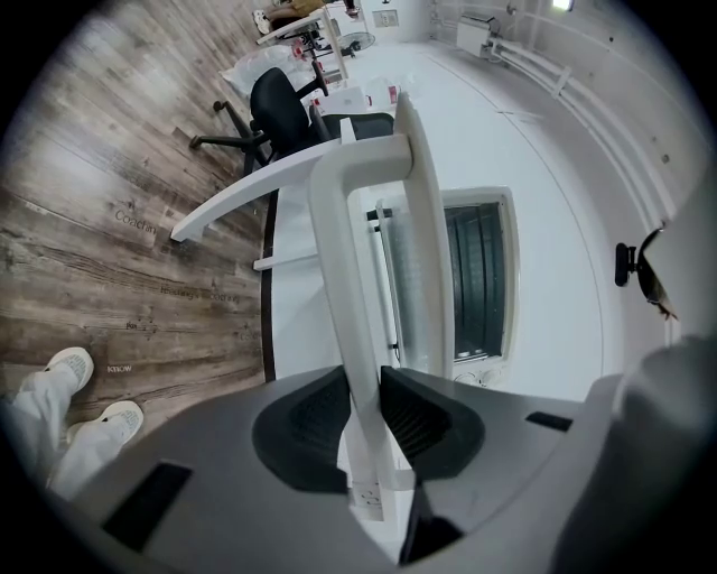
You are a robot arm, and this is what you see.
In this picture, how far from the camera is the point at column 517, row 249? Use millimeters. ~231 millimeters.
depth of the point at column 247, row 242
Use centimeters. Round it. ~85 centimeters.
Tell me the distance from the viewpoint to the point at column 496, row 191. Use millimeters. ~222 millimeters.
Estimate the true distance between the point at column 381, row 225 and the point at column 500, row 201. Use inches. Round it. ~9 inches.
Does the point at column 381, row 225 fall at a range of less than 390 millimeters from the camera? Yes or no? Yes.
